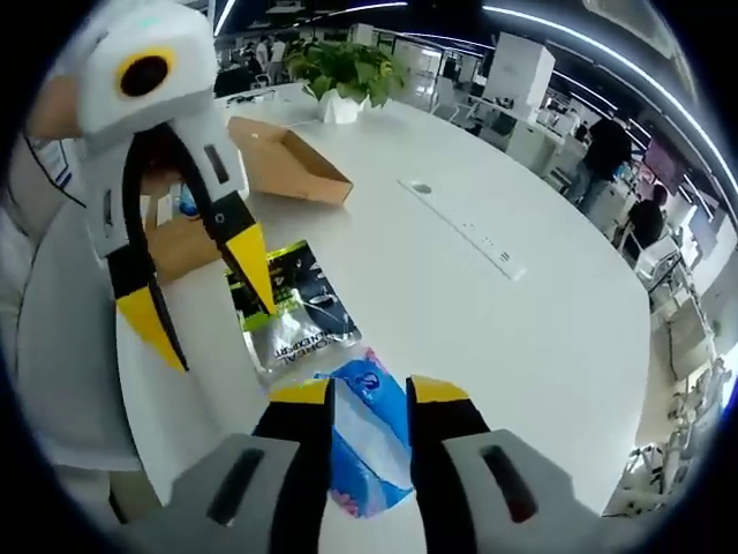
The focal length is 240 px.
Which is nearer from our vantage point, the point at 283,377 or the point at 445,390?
the point at 445,390

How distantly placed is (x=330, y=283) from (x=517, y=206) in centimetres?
49.0

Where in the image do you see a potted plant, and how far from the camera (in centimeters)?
(346,69), 51.0 centimeters

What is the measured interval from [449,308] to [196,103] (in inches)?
12.48

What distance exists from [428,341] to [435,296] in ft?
0.21

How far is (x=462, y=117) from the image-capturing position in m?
2.65

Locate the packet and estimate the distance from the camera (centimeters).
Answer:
(369,444), 14.0 centimeters

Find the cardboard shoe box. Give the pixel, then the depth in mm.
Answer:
[173, 237], 225 mm

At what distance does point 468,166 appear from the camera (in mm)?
593

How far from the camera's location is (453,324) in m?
0.28

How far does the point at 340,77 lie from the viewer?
527 mm

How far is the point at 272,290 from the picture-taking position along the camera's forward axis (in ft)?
0.91

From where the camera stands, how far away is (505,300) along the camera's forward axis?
313mm

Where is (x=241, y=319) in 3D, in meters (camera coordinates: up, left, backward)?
(-0.054, 0.147, -0.247)

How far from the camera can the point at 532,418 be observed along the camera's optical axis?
0.20 m

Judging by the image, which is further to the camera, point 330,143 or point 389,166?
point 330,143

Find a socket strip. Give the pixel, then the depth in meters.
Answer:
(461, 231), 0.397 meters

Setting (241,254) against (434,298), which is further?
(434,298)

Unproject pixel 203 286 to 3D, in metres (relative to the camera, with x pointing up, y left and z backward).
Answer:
(-0.019, 0.219, -0.265)

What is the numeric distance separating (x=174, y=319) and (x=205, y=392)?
108 millimetres

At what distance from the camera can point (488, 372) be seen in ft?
0.80
